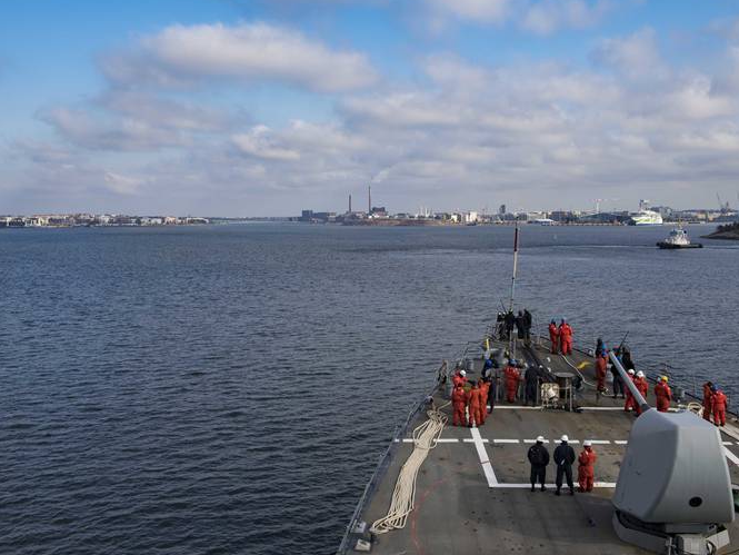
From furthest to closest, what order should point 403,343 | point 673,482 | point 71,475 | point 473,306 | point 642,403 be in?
point 473,306 → point 403,343 → point 71,475 → point 642,403 → point 673,482

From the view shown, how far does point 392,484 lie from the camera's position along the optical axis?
15.4m

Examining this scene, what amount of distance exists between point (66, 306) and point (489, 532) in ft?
203

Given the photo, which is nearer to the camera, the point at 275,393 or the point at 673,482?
the point at 673,482

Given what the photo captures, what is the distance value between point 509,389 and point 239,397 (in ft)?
53.5

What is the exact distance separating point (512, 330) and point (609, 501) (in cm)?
1738

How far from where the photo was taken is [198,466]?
24763 mm

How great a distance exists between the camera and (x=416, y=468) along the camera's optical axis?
16.3 m

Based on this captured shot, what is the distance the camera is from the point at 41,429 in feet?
94.9

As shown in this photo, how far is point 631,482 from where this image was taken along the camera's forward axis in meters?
12.3

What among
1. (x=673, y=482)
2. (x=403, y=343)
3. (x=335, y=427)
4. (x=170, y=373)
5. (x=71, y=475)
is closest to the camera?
(x=673, y=482)

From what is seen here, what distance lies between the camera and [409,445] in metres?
18.2

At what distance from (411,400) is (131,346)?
2279 cm

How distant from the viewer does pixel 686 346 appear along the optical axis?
46.9 m

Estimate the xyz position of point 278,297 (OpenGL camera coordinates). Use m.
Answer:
(-10.05, -2.24, -72.51)

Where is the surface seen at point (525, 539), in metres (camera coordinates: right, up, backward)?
(3.05, -5.15, -12.69)

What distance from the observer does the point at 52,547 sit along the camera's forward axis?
64.0 feet

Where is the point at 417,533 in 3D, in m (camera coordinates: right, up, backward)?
(0.96, -5.13, -13.03)

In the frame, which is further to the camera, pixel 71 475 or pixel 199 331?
pixel 199 331

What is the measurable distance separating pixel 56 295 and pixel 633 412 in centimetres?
6962

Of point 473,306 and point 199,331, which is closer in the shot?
point 199,331

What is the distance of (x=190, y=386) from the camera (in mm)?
35546

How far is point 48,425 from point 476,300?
49.0 meters
